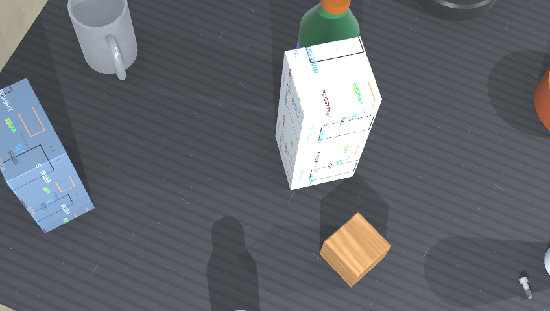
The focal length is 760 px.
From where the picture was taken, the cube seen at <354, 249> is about 82 centimetres away.
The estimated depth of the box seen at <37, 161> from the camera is 73 centimetres.
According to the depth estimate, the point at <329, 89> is 73 centimetres from the camera.
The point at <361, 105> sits 73 centimetres from the camera.
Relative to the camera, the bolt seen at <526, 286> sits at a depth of 86 centimetres.
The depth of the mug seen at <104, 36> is 88 centimetres.
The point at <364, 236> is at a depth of 83 centimetres.
